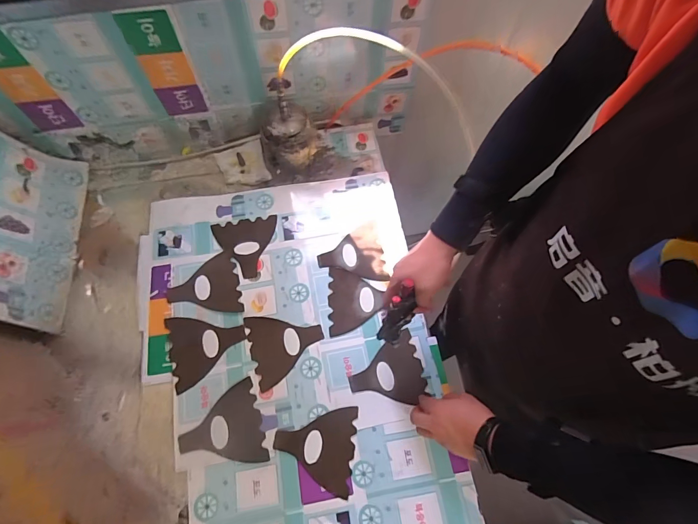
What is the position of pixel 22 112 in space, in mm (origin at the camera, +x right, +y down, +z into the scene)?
(-605, -276, 653)

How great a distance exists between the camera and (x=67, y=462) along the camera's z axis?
0.47 metres

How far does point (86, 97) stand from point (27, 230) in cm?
26.5

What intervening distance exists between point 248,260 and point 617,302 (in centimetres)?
59.5

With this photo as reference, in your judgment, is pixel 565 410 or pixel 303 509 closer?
pixel 565 410

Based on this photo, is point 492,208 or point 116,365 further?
point 116,365

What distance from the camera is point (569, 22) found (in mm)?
706

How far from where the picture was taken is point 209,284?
686mm

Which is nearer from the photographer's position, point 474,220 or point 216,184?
point 474,220

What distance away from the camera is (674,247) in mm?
248

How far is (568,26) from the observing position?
72.0 centimetres

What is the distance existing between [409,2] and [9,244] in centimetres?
80.5

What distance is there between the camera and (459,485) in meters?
0.58

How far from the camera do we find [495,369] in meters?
0.53

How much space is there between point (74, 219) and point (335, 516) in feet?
2.45

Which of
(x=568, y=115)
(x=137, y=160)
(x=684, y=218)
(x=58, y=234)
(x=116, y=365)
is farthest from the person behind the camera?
(x=137, y=160)

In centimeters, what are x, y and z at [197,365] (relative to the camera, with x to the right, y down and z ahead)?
(-27.0, 18.4, 62.8)

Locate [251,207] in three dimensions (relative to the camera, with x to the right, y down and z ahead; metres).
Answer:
(-0.210, -0.117, 0.756)

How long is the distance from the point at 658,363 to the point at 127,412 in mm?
720

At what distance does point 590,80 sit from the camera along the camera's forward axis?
0.39 meters

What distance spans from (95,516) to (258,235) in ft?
1.61

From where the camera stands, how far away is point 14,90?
2.016 feet

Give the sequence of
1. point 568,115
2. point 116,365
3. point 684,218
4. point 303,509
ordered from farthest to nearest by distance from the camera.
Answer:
point 116,365 → point 303,509 → point 568,115 → point 684,218
